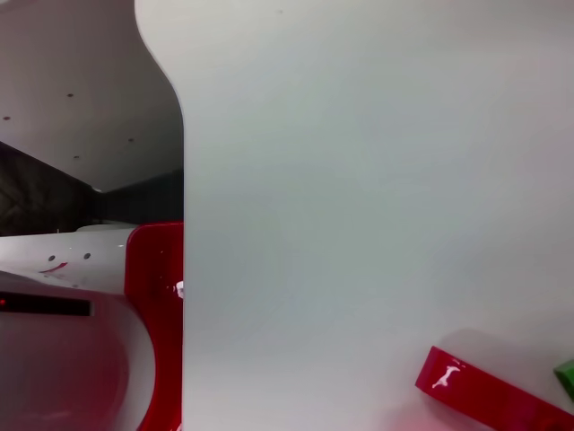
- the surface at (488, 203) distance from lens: 198 millimetres
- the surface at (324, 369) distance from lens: 199 millimetres
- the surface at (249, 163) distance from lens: 221 millimetres
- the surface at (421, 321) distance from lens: 195 millimetres
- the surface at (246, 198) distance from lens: 219 millimetres
